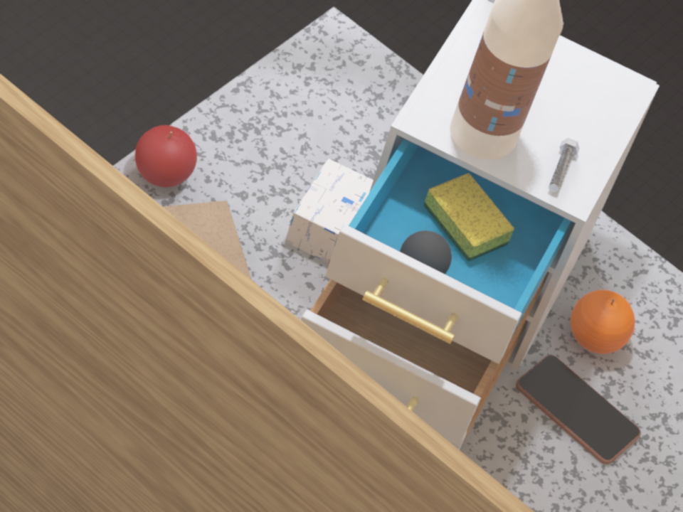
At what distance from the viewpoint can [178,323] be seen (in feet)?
6.72

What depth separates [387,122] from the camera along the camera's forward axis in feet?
9.36

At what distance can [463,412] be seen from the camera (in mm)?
2399

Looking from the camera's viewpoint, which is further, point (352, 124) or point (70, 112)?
point (70, 112)

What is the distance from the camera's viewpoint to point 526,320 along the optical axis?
2.58 meters

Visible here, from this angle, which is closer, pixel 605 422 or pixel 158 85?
pixel 605 422

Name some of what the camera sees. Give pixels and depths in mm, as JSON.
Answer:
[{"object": "phone", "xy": [578, 409], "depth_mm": 2625}, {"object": "sponge", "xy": [468, 217], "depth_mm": 2481}]

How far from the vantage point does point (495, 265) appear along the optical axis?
248.6cm

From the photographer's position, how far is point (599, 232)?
2.81 meters

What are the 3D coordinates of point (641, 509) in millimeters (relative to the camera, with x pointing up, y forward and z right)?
(-289, 2566, 341)

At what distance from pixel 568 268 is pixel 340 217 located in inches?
10.84

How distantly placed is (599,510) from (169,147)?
0.66 metres

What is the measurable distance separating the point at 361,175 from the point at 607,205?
143.3 centimetres

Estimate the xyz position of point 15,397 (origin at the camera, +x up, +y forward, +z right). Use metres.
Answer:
(-0.147, 2.337, -0.338)

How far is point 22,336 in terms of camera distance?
2.25m

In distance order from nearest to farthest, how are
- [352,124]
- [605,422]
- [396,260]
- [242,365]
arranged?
[242,365] < [396,260] < [605,422] < [352,124]

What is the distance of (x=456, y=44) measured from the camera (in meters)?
2.56

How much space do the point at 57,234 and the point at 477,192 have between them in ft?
1.90
